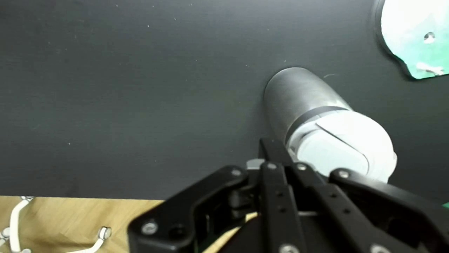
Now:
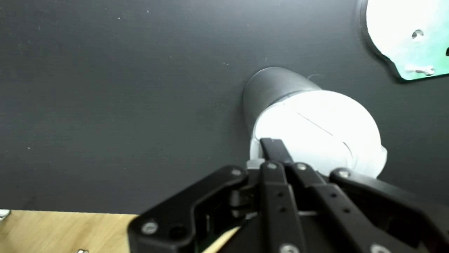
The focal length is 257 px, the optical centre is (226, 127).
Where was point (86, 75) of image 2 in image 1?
[119, 78]
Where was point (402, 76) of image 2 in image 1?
[412, 75]
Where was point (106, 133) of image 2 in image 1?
[138, 129]
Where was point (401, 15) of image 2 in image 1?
[414, 19]
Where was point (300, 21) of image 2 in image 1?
[318, 24]
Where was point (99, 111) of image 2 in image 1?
[132, 110]
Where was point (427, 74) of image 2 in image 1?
[436, 74]
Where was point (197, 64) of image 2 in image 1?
[221, 66]
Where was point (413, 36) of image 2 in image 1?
[425, 38]
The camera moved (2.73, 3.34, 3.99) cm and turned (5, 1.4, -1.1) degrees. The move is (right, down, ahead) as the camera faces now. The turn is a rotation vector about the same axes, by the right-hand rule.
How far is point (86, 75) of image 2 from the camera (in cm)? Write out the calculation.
In image 1: (119, 78)
Lens distortion: small
Corrected for the turn = (119, 78) rotated by (-5, -1.4, 1.1) degrees = (114, 98)
Shift in x = 114 - 86 = 28 px
Pixels from centre = 114 - 226 = -112 px
Depth = (focal length · move right - pixels from centre · move ahead) / shift = (257 · 2.73 - (-112) · 3.99) / 28 = (701.61 - (-446.88)) / 28 = 1148.49 / 28 = 41.0 cm
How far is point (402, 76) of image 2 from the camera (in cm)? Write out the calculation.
In image 1: (412, 75)
Lens distortion: small
Corrected for the turn = (412, 75) rotated by (-5, -1.4, 1.1) degrees = (401, 102)
Shift in y = 102 - 76 = 26 px
Pixels from centre = 102 - 127 = -25 px
Depth = (focal length · move down - pixels from centre · move ahead) / shift = (257 · 3.34 - (-25) · 3.99) / 26 = (858.38 - (-99.75)) / 26 = 958.13 / 26 = 36.9 cm
